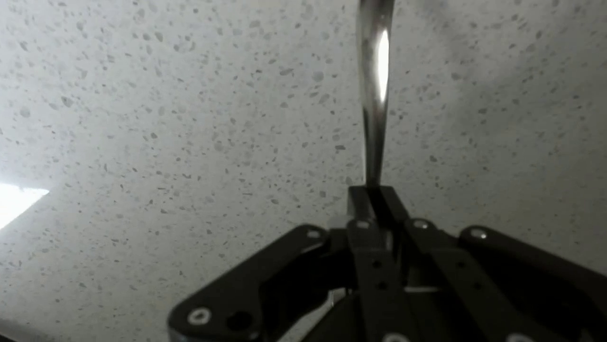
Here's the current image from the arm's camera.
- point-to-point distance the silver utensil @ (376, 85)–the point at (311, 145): 6 cm.
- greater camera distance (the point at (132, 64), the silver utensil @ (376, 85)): The point at (132, 64).
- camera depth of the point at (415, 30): 18 cm.
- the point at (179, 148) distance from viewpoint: 20 cm.
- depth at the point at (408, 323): 7 cm.
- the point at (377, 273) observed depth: 9 cm.
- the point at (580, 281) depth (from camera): 10 cm.
